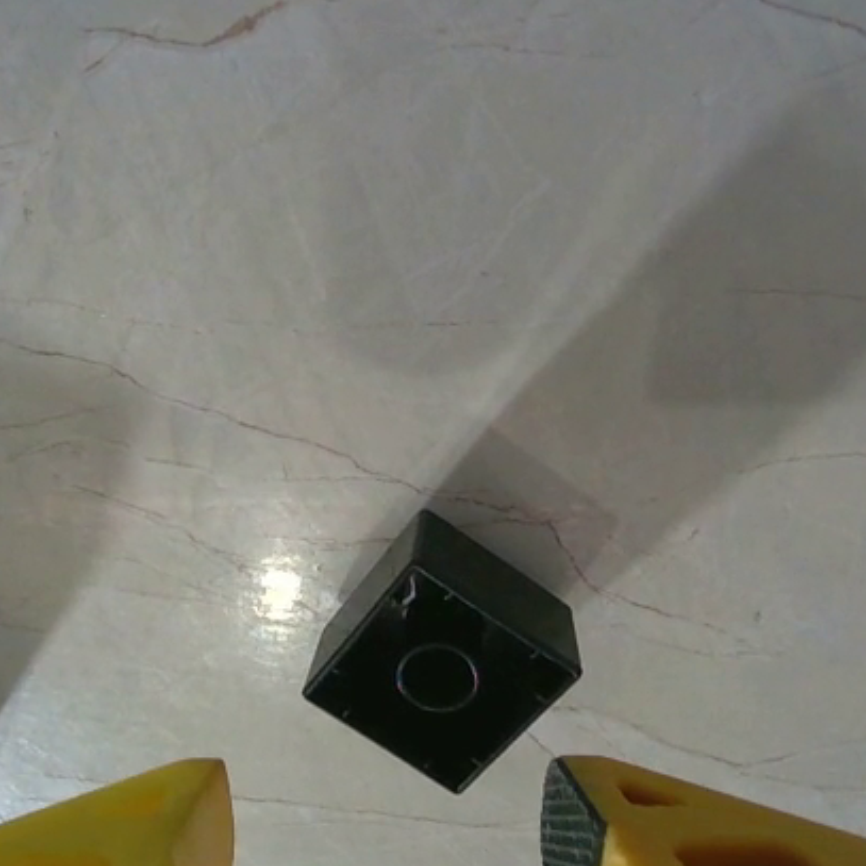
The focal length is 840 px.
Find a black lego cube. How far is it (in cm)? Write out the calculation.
Pixel: (450, 650)
Edge pixels: (387, 748), (510, 566)
Size in pixels = √((510 - 387)² + (748 - 566)²) = 220 px
Real size ≈ 3.5 cm
Depth = focal length · real size / size in pixels = 840 · 3.5 / 220 = 13.4 cm
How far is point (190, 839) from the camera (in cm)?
7.5
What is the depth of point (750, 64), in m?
0.112
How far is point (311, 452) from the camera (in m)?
0.142
